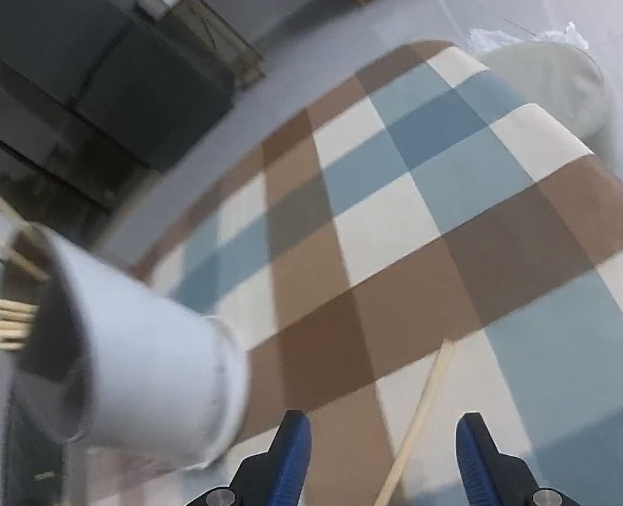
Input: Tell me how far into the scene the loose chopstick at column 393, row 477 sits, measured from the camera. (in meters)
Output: 0.162 m or so.
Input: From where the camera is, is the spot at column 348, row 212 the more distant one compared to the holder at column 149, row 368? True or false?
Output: True
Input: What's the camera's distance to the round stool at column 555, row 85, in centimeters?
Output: Approximately 42.4 cm.
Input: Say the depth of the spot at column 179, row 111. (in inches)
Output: Looks like 65.6 in.
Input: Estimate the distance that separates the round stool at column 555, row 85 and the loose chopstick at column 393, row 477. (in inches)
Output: ~20.1 in
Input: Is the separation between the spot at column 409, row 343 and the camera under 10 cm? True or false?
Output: False
